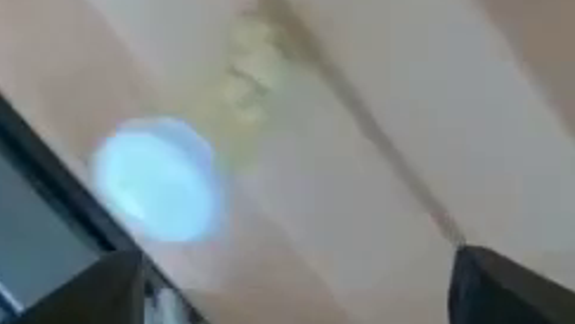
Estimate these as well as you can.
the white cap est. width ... 0.025 m
